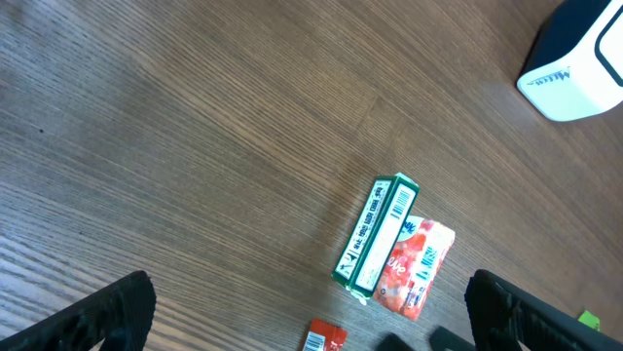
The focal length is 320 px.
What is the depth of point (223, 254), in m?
0.230
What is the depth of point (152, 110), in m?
0.210
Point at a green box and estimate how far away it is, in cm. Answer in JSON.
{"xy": [394, 190], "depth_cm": 24.4}
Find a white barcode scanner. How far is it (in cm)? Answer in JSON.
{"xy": [569, 83], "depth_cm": 30.8}
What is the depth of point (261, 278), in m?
0.241
